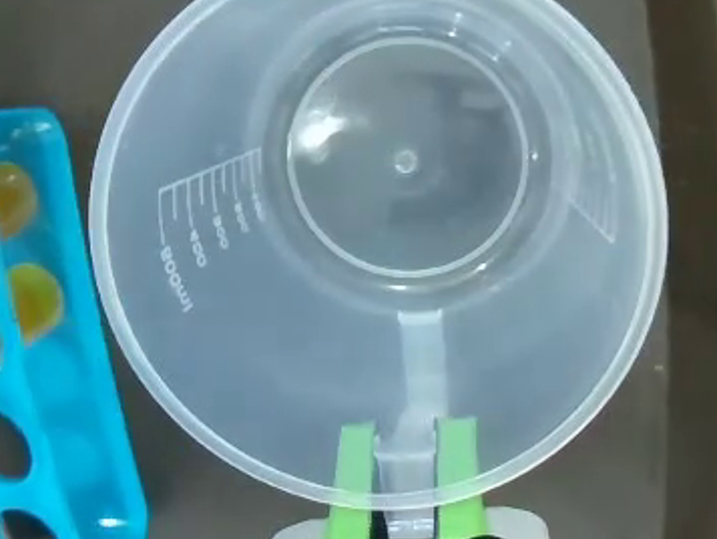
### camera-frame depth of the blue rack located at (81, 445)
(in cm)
24.1

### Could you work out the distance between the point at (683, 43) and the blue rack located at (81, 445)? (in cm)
24.7

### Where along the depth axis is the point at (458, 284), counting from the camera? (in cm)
22.8

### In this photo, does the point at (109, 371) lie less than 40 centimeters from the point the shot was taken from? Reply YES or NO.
YES

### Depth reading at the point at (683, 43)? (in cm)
21.6

